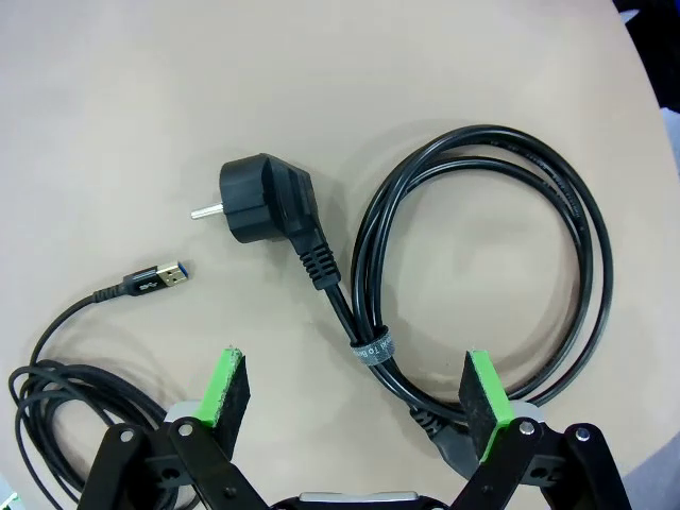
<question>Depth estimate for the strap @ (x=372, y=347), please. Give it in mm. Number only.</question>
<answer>166</answer>
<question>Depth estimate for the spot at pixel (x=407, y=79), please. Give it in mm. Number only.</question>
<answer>173</answer>
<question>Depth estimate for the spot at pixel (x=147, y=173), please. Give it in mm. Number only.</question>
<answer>176</answer>
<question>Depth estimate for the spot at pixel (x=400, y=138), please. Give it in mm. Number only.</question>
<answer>178</answer>
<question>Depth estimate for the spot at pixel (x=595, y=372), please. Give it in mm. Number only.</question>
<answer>201</answer>
